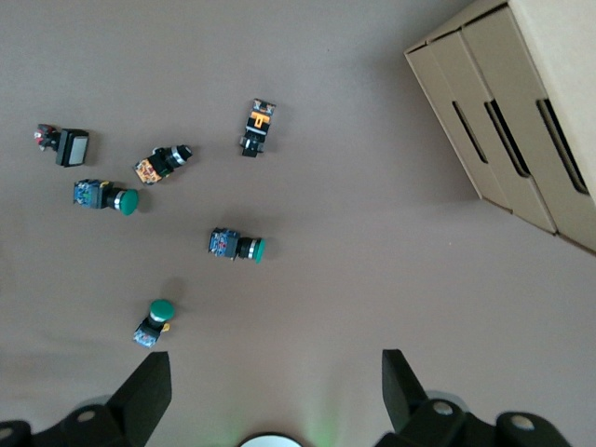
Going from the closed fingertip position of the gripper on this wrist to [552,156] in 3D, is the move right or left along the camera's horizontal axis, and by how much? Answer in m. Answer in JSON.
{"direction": "right", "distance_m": 0.220}

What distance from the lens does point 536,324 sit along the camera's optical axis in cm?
60.6

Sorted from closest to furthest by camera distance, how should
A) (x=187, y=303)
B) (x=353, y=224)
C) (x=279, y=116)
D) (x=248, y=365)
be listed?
(x=279, y=116), (x=353, y=224), (x=187, y=303), (x=248, y=365)

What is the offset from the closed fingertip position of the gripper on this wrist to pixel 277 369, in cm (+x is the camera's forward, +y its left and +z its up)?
(46.5, 2.8, -19.3)

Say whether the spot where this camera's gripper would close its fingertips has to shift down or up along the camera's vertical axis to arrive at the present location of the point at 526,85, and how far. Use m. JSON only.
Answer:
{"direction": "up", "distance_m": 0.166}

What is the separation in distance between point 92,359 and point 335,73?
2.016 ft

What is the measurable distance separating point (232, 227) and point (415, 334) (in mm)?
356

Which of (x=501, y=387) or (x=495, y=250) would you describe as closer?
(x=495, y=250)

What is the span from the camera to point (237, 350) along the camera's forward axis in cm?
61.6

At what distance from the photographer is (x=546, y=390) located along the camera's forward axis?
0.65 meters

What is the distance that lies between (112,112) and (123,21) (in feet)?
0.38

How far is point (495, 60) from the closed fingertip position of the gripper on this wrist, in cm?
28.5

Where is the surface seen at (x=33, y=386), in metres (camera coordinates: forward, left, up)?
(0.636, 0.474, -0.287)

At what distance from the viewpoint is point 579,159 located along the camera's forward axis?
0.883 ft

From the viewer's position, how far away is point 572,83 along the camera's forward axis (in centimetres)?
25.0

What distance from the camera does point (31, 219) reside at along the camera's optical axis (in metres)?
0.54

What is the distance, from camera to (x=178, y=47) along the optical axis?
1.534 ft

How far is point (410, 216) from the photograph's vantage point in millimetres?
544

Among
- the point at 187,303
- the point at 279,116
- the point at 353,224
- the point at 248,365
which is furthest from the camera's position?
the point at 248,365

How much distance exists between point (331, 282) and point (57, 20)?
20.44 inches

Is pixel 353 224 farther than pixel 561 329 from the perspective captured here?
No

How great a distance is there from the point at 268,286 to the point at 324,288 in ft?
0.29

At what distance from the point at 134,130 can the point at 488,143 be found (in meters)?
0.45

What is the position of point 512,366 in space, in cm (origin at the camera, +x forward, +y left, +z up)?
(63.4, -37.7, -25.1)

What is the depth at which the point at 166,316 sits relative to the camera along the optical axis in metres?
0.56

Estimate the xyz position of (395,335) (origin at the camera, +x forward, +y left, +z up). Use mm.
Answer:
(610, -161, -188)

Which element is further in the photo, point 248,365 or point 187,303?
point 248,365
